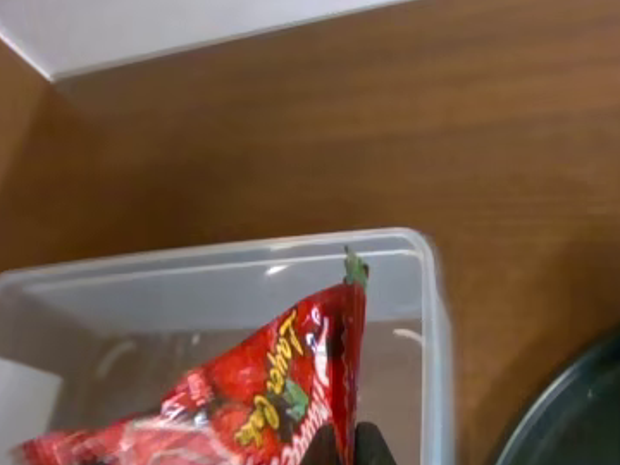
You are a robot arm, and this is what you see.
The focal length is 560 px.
I'm checking: the spot at pixel (272, 95) further than 1000 millimeters from the camera? Yes or no?

No.

I'm checking: the spot at pixel (269, 152) further than 300 millimeters from the camera? Yes or no?

Yes.

I'm checking: the spot at pixel (233, 307) further than 200 millimeters from the camera? Yes or no?

Yes.

I'm checking: the spot at pixel (302, 43) further than 200 millimeters from the camera? Yes or no?

Yes.

I'm checking: the spot at pixel (12, 316) further than 650 millimeters from the camera? Yes or no?

No.

